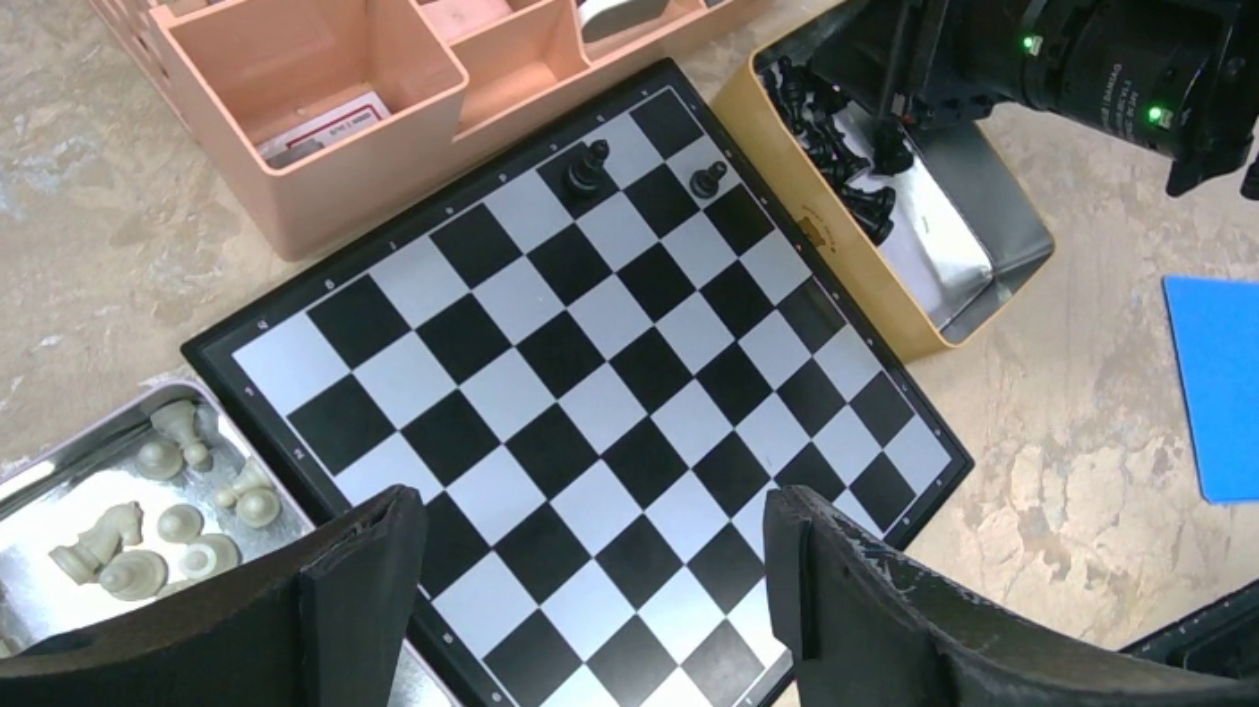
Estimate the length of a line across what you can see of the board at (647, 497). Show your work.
Physical span ~ 27.8 cm
Endpoints: (425, 203), (785, 680)
Span in the image = sqrt((785 - 425)**2 + (680 - 203)**2) = 598 px
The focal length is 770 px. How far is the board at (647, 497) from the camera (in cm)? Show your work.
Depth = focal length * physical span / span in the image = 770 * 27.8 / 598 = 35.8 cm
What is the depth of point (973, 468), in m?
0.45
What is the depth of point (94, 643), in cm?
7.2
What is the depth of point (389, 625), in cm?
12.6
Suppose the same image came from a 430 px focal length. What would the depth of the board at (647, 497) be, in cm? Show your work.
Depth = focal length * physical span / span in the image = 430 * 27.8 / 598 = 20.0 cm
